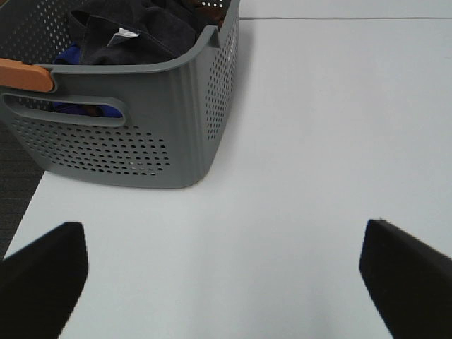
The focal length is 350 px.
After going 42 cm forward, am I still short of the grey perforated plastic basket at pixel (163, 120)? (Y/N)
N
Where does the grey perforated plastic basket at pixel (163, 120) sit, left or right, with respect to the gripper?
Left, no doubt.
Q: in the gripper's frame, how should the end effector translate to align with the towel at pixel (165, 35)? Round it.
8 cm left and 5 cm up to line up with the towel at pixel (165, 35).
Would moving the gripper 100 cm in its pointing direction leave it still before the towel at pixel (165, 35)? (Y/N)
N
